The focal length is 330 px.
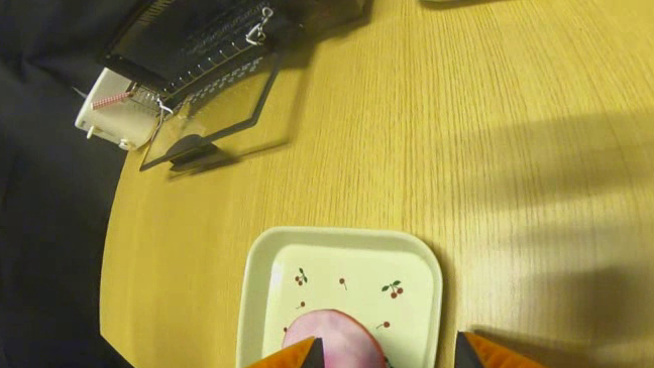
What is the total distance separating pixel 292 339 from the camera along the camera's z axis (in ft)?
0.643

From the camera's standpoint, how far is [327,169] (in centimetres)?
24.3

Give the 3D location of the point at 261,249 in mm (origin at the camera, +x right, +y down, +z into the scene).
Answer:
(-50, 54, 236)

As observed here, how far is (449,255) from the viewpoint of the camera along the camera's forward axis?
0.538 ft

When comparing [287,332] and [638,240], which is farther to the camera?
[287,332]

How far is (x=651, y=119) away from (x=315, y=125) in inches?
9.83

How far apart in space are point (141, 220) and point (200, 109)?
23.9 cm

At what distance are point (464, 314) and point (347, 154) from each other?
0.483 ft

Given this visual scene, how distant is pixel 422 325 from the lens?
157mm

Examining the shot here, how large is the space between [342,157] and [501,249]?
0.441 ft

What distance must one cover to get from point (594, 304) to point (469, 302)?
68 mm

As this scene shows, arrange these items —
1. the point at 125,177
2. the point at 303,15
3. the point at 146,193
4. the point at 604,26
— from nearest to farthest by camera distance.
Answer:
the point at 604,26, the point at 303,15, the point at 146,193, the point at 125,177

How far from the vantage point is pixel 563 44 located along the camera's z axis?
16.0 centimetres

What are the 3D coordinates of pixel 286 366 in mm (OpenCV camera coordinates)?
(-19, 80, 109)

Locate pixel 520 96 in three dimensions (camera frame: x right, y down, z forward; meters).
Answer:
(0.117, -0.066, 0.170)

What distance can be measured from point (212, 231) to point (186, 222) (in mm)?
63

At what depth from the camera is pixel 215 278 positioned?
0.282 metres

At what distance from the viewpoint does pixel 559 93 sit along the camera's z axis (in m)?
0.154

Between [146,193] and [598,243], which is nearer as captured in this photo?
[598,243]

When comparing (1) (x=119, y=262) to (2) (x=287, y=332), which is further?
(1) (x=119, y=262)

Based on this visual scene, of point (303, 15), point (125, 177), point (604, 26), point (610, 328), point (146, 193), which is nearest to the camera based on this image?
point (610, 328)

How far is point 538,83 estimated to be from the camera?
0.165m

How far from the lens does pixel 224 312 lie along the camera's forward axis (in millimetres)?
260
